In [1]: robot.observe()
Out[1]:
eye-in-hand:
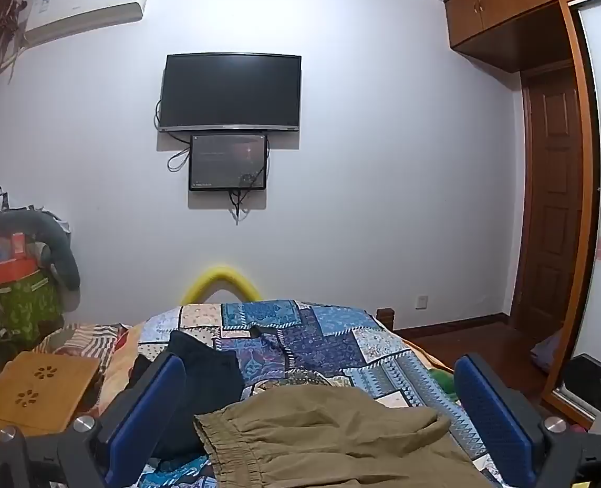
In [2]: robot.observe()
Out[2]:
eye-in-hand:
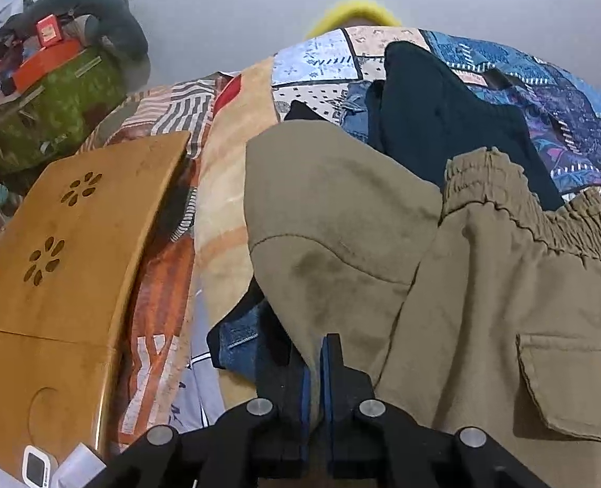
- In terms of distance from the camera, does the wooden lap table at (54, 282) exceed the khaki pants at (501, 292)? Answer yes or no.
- Yes
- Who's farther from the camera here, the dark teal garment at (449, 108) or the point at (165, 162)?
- The point at (165, 162)
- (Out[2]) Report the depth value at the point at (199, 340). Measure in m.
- Approximately 0.28 m
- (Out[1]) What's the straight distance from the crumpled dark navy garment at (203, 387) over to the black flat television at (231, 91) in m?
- Approximately 1.42 m
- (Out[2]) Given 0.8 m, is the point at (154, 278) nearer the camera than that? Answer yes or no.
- Yes
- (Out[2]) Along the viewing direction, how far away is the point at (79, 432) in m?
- Approximately 0.20 m
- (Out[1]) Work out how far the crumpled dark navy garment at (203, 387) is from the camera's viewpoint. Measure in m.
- Approximately 0.63 m
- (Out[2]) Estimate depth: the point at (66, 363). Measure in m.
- Approximately 0.24 m
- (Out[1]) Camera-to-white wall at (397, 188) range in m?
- Approximately 1.87 m
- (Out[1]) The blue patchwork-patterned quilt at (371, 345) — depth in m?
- Approximately 0.83 m
